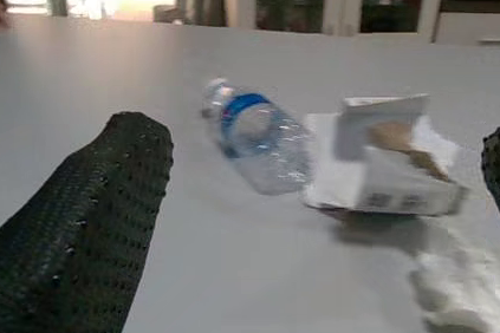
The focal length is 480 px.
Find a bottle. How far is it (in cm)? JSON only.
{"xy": [268, 147], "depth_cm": 41.7}
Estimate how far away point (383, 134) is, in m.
0.282
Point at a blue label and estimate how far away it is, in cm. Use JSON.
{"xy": [242, 102], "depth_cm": 40.0}
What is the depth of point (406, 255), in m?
0.308
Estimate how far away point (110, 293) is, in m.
0.070
